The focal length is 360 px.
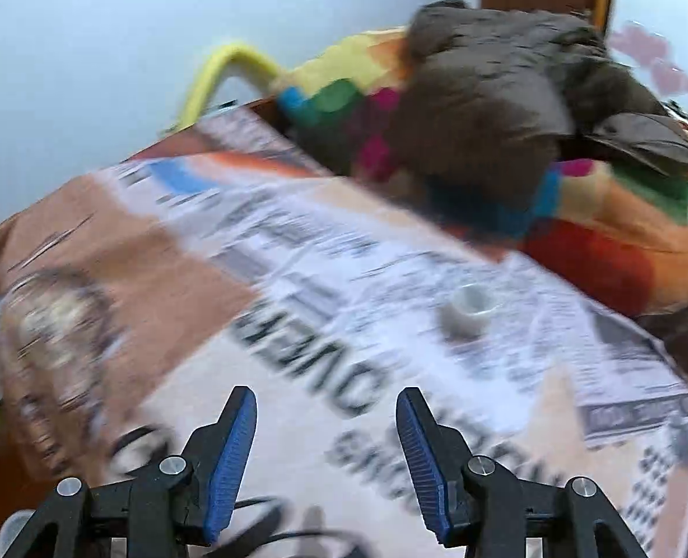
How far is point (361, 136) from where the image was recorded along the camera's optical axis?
55.1 cm

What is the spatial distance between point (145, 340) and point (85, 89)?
0.965 metres

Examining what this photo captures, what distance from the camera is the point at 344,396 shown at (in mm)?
227

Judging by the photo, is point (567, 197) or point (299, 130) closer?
point (567, 197)

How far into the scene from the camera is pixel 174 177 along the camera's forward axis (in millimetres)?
395

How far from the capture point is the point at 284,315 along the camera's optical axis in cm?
27.4

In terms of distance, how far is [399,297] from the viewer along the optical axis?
0.289 metres

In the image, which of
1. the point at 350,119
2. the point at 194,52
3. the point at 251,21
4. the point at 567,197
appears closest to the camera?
the point at 567,197

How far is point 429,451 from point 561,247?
379 mm

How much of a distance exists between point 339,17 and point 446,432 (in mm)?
1721

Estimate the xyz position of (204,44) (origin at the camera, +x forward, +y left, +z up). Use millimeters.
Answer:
(948, 446, 800)

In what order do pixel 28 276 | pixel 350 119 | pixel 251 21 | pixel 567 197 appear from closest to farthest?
pixel 28 276 → pixel 567 197 → pixel 350 119 → pixel 251 21

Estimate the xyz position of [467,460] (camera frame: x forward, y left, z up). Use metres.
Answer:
(0.074, -0.030, -0.043)

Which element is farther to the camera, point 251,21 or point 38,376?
point 251,21

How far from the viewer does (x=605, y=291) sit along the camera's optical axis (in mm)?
337

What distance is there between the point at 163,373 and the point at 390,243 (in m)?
0.229

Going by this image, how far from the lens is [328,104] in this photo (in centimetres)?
59.0

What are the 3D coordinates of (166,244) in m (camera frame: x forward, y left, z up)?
(0.316, 0.170, 0.036)

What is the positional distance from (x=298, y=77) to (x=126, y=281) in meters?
0.543

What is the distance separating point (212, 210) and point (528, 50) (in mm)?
402

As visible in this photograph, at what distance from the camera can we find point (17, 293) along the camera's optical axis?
226 mm

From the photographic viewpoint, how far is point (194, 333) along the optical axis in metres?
0.258

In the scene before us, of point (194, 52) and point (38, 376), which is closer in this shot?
point (38, 376)
